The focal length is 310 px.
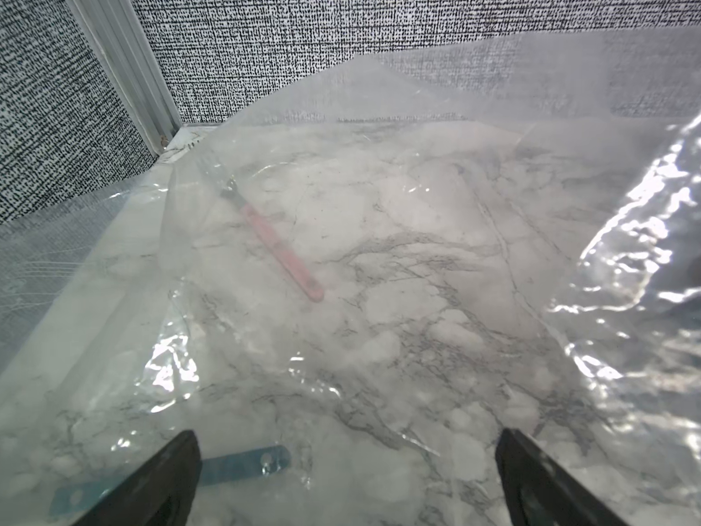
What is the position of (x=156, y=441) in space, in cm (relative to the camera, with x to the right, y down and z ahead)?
(-10.6, 9.2, 16.1)

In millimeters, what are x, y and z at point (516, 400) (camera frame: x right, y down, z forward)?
(94, 73, 175)

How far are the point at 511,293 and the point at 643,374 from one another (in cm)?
8.0

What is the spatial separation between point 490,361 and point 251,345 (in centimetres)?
15.1

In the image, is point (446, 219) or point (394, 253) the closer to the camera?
point (394, 253)

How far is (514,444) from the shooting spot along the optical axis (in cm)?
8.4

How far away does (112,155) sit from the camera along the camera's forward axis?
34.3 centimetres

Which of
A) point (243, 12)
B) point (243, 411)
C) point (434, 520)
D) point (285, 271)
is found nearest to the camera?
point (434, 520)

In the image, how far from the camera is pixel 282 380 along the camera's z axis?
0.597ft

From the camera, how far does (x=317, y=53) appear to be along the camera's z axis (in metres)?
0.360

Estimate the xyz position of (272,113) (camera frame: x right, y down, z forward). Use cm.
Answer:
(-10.3, -18.2, 39.8)

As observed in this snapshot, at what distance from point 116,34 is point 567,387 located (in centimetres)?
50.5

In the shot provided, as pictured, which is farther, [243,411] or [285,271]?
[285,271]

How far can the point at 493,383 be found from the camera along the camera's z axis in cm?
18.0

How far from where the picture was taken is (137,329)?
203 millimetres

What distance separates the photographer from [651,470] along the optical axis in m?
0.153

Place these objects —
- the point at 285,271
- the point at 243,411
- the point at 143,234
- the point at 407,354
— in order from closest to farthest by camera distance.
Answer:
the point at 243,411 < the point at 407,354 < the point at 285,271 < the point at 143,234

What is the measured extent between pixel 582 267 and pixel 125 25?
0.492 m

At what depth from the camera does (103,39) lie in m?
0.321

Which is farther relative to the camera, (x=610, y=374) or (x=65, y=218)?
(x=65, y=218)

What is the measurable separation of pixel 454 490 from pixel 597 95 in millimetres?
451

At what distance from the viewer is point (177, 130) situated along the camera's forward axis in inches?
15.68

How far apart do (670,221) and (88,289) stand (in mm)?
463
